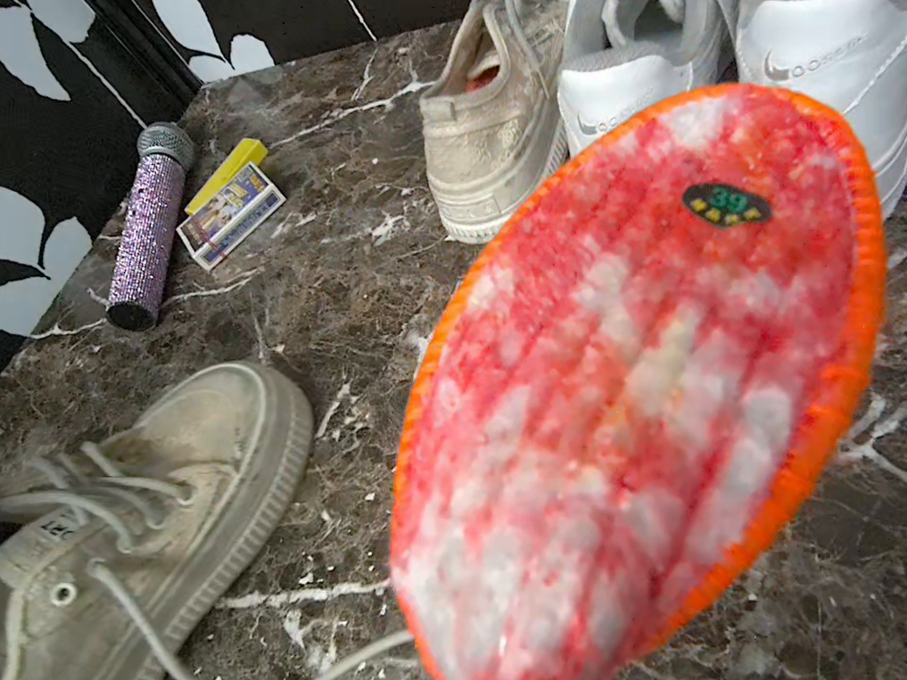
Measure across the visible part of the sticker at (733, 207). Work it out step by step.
Physical size ≈ 1.7 cm
Edge pixels: (682, 195), (769, 217)
Apparent size = sqrt((769 - 682)^2 + (217 - 195)^2) = 90 px
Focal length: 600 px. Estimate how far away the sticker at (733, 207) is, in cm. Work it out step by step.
Distance = focal length * physical size / apparent size = 600 * 1.7 / 90 = 11.3 cm
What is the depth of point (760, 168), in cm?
12.3
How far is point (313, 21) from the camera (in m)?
0.638
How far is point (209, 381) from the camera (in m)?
0.362
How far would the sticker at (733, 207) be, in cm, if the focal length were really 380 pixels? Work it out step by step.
Distance = focal length * physical size / apparent size = 380 * 1.7 / 90 = 7.2 cm
